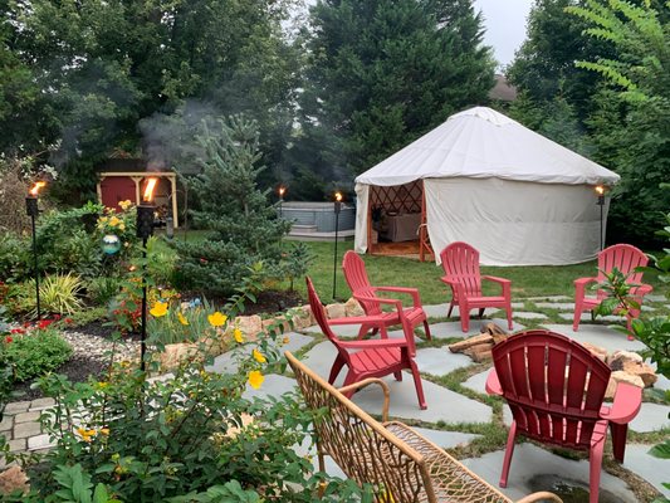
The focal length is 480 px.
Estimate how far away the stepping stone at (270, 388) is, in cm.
338.4
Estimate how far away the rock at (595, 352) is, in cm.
372.9
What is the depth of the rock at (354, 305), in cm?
540.6
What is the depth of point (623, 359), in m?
3.487
